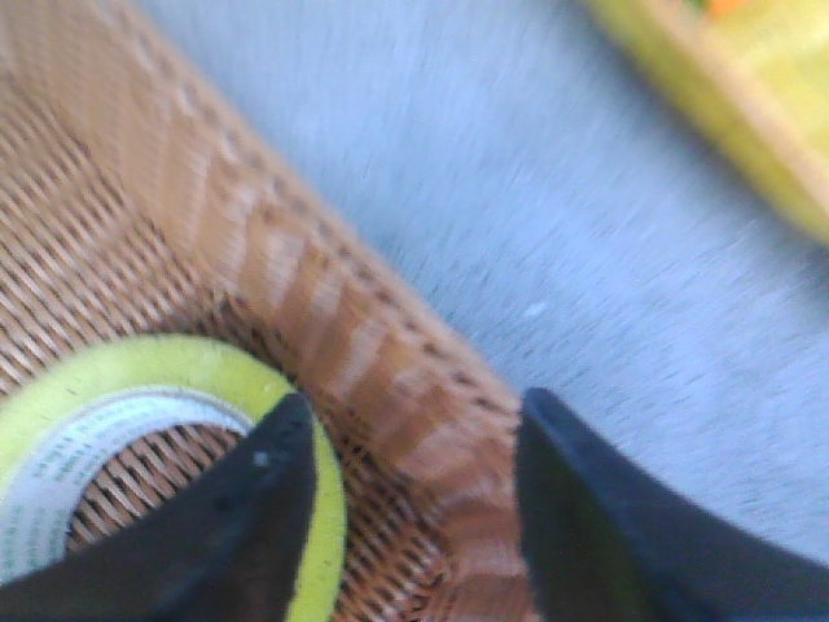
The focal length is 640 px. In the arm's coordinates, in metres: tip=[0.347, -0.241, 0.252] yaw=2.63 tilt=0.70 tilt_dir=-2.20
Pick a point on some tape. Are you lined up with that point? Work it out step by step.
Tape: at (156, 369)
Going straight down, the gripper lands at: (366, 488)
Gap right in the picture ≈ -0.065 m
Gap up in the picture ≈ 0.029 m
Picture right, in the arm's axes = (cos(yaw), sin(yaw)) = (cos(2.63), sin(2.63)) = (-0.872, 0.490)
Picture up, in the arm's axes = (-sin(yaw), cos(yaw)) = (-0.490, -0.872)
Move = gap right × picture right + gap up × picture up = -0.065 × (-0.872, 0.490) + 0.029 × (-0.490, -0.872) = (0.042, -0.057) m
Target = tip + move = (0.347, -0.241) + (0.042, -0.057) = (0.389, -0.298) m
Length of the move = √(0.042² + (-0.057)²) = 0.071 m
Lined up (within 0.02 m)? 0.071 ≥ 0.02, so no
